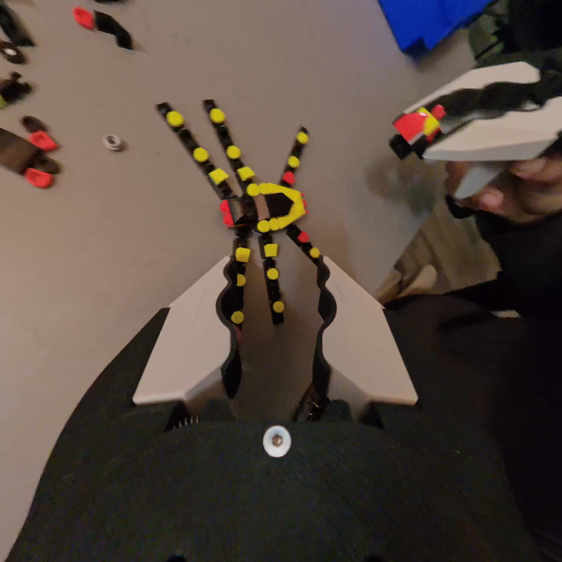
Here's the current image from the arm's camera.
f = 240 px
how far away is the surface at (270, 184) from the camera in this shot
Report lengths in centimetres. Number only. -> 16.4
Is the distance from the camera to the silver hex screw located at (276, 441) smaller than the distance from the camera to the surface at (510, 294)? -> yes
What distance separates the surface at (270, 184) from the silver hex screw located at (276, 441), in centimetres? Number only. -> 15.2
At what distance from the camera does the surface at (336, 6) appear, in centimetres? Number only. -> 23.7
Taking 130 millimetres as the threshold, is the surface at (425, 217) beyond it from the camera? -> yes
